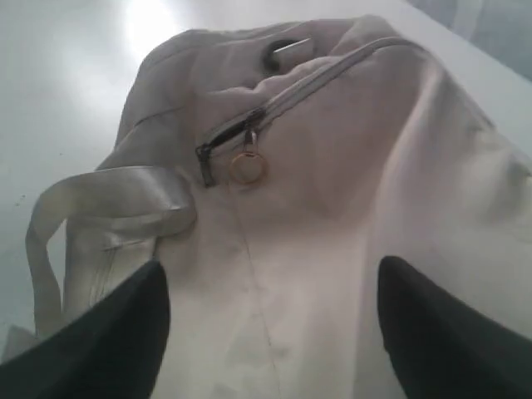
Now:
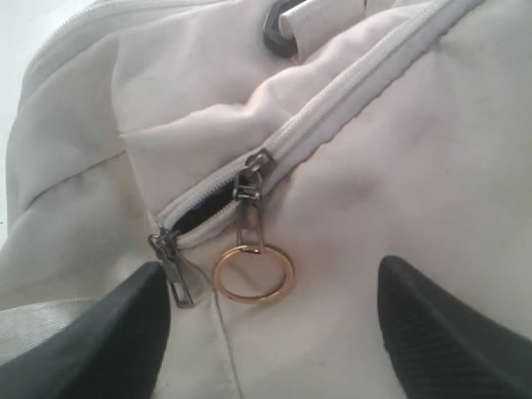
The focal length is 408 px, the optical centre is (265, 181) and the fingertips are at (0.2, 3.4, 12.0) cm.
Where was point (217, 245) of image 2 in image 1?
[232, 154]
